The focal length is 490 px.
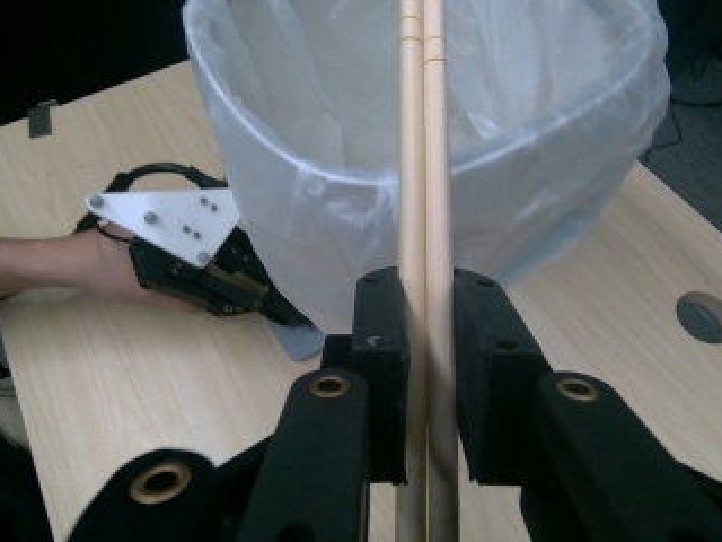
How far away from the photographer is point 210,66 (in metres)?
0.210

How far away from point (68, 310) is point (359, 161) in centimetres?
27.8

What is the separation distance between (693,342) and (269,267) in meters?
0.359

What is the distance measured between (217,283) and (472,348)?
0.977ft

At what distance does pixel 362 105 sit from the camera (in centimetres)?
36.4

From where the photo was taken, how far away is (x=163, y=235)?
283mm

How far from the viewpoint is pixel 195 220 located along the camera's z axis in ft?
0.962

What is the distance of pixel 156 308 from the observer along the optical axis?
422 millimetres

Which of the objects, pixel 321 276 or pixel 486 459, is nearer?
pixel 486 459

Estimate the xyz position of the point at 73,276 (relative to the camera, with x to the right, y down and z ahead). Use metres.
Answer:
(-0.203, 0.004, 0.351)

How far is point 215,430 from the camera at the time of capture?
0.370 metres

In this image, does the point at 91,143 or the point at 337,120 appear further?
the point at 91,143

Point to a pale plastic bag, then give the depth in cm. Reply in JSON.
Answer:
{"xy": [529, 170], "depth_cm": 19.7}

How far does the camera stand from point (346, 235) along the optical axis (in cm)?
19.0

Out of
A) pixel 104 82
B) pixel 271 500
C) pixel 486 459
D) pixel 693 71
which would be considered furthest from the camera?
pixel 693 71

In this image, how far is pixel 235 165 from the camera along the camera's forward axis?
8.18 inches

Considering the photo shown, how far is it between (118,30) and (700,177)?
153.4cm

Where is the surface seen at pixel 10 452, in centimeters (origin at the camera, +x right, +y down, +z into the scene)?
(-30.5, 15.8, 43.2)
